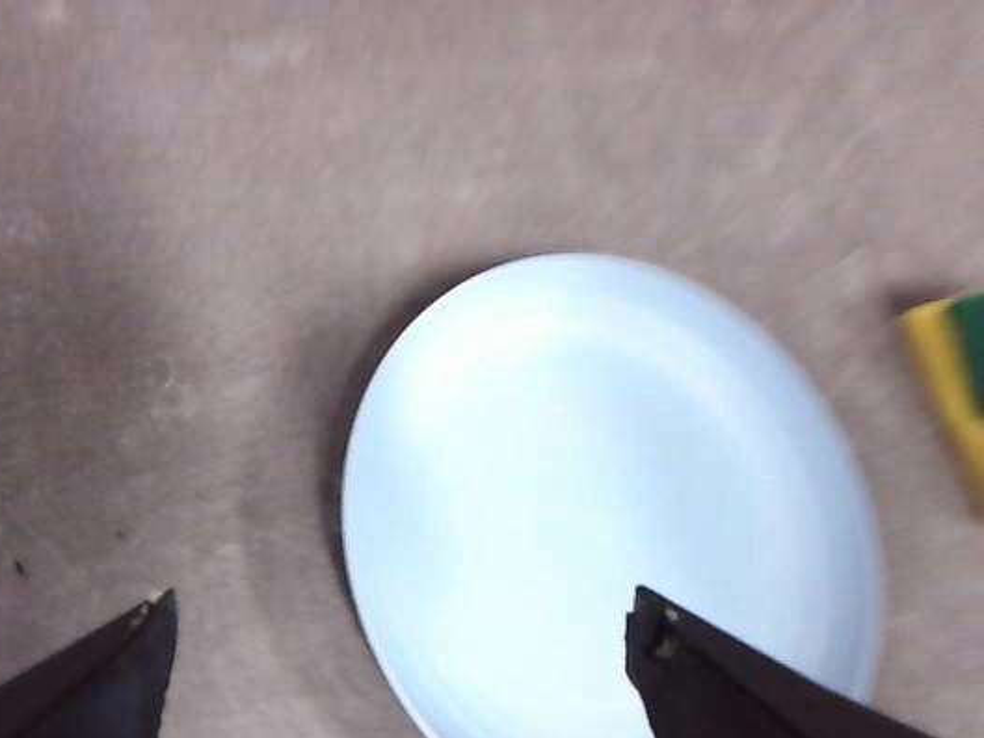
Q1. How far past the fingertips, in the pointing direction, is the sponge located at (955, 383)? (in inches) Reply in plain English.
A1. In the gripper's forward direction, the gap from the tips to the sponge located at (955, 383) measures 9.4 inches.

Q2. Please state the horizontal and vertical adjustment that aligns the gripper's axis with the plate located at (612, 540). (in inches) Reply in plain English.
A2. The sideways and vertical offset from the gripper's axis to the plate located at (612, 540) is 2.9 inches to the right and 2.5 inches down.

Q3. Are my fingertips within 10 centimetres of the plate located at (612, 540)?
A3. No

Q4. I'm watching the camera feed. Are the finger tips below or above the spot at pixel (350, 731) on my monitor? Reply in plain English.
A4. In the 2D image, the finger tips are above the spot at pixel (350, 731).

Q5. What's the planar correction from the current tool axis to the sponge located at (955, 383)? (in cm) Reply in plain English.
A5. To center the sponge located at (955, 383) on the tool axis, the gripper moves 23.8 centimetres to the right and 3.1 centimetres down.

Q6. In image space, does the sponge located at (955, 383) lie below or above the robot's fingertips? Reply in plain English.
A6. In the photo, the sponge located at (955, 383) is above the robot's fingertips.

